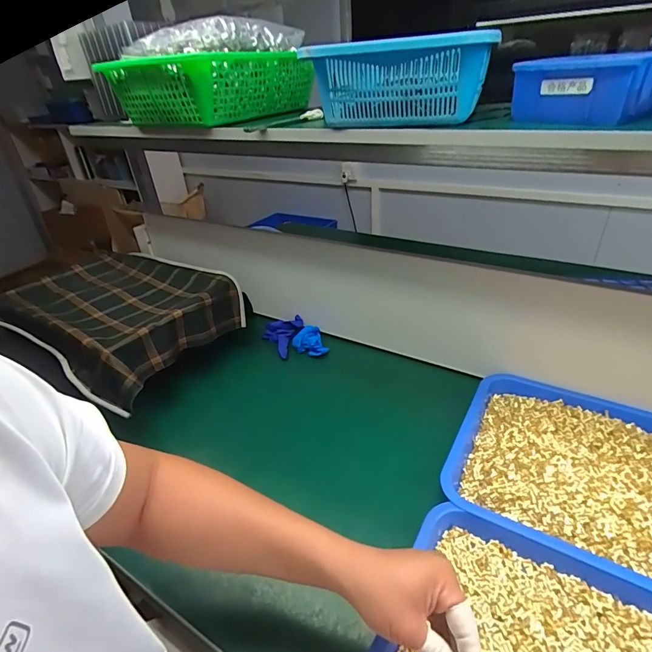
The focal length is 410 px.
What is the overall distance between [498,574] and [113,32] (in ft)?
3.363

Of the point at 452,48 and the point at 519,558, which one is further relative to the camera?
the point at 519,558

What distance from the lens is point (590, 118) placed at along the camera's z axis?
0.439 m

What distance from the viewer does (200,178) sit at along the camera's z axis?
2.621 meters

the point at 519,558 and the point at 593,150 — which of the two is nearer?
the point at 593,150

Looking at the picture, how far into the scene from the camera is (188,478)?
404 millimetres

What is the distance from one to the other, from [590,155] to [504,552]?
0.463 m

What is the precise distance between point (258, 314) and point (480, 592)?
72.8 cm

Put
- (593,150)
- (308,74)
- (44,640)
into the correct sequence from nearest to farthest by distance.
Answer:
1. (44,640)
2. (593,150)
3. (308,74)

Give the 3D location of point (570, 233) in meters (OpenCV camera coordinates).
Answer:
(1.134, -0.430, 1.889)

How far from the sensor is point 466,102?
0.481 meters

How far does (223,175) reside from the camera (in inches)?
99.52

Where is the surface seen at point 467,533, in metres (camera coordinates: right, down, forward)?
(0.179, 0.263, 0.516)

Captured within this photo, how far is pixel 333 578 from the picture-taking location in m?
0.361

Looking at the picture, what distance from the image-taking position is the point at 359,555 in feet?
1.207

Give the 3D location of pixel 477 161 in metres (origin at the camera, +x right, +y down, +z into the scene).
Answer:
(0.188, -0.204, 0.505)

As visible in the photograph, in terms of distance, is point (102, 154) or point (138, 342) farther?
point (102, 154)

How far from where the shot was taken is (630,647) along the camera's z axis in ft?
1.334

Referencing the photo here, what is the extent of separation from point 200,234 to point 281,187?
5.356ft

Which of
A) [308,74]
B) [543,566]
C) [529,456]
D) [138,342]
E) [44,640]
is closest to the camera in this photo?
[44,640]

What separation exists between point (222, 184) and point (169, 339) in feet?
7.072

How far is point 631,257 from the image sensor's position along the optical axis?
5.906ft

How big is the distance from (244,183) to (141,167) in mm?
1716
